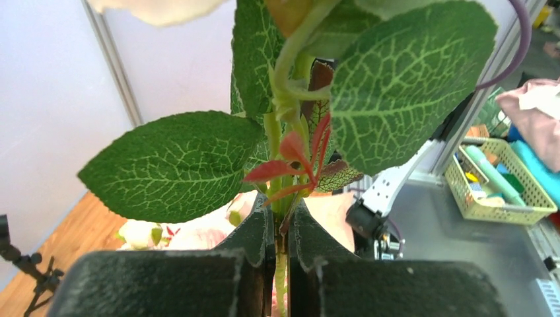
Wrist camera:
Operator: Find the depth of the spot at pixel column 378, row 121. Report lengths in inches. Round it.
Robot: 3 inches
Operator: The spot at pixel column 223, row 87 is how far from the camera? Report lengths in inches. Round it.
Robot: 34 inches
Operator: From where this photo was taken, how far away is the spot at pixel column 372, row 134? Report lengths in inches. Round it.
Robot: 3 inches
Operator: Tell me the depth offset from the spot at pixel column 376, row 187 to the spot at pixel column 516, row 105. Report lengths in inches. Round it.
Robot: 10 inches
Operator: Could you estimate how far the spot at pixel column 279, row 133 is from the camera? Report lengths in inches. Round it.
Robot: 4 inches
Operator: What's the z-distance of the spot at pixel column 95, row 170 from the camera? Report lengths in inches. Round it.
Robot: 3 inches
Operator: How far would I have to move to get from the spot at pixel column 516, row 105 to the spot at pixel column 223, row 87 in a straight line? Report lengths in inches. Round it.
Robot: 35 inches
